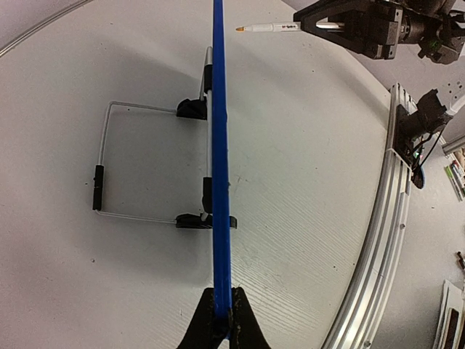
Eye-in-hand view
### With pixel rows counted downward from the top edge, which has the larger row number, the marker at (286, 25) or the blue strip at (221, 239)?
the blue strip

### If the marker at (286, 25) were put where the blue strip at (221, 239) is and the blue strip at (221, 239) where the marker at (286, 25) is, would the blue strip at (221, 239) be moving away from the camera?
yes

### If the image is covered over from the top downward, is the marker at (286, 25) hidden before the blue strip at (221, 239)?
yes

